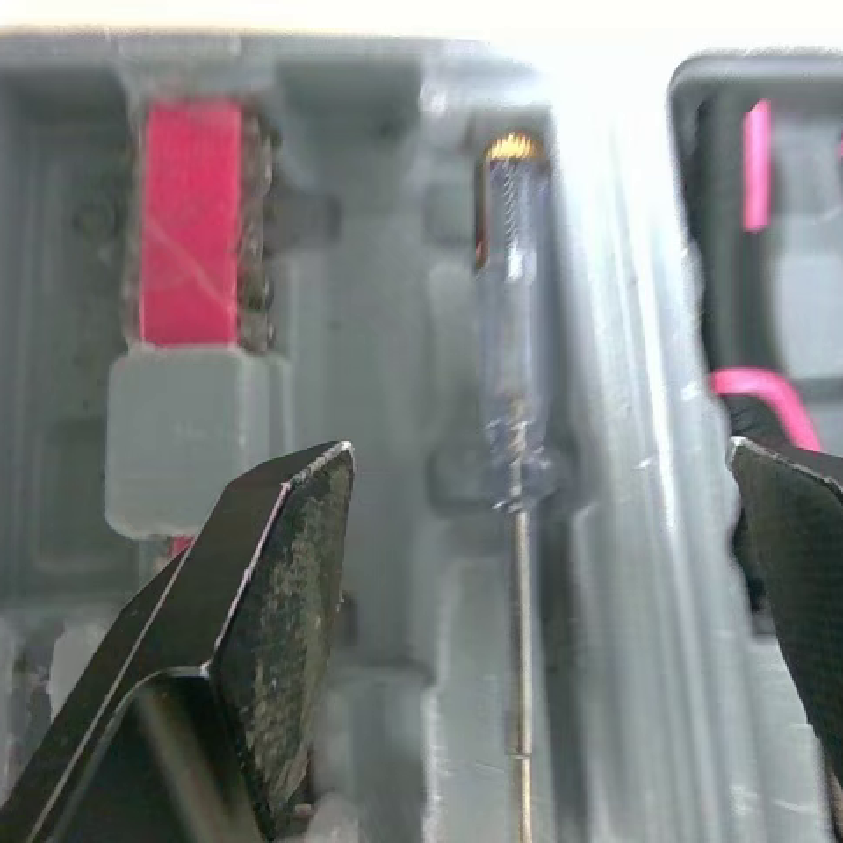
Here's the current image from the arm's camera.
### In standard image coordinates, is the x value of the tool case @ x=57, y=496 less than half the image width?
Yes

### To retreat from the tool case @ x=57, y=496, should a gripper at the image's centre head left or right in the picture?
Right

### Cutting the print down the middle and keeping only the right piece, would you still have most of the red insert?
No

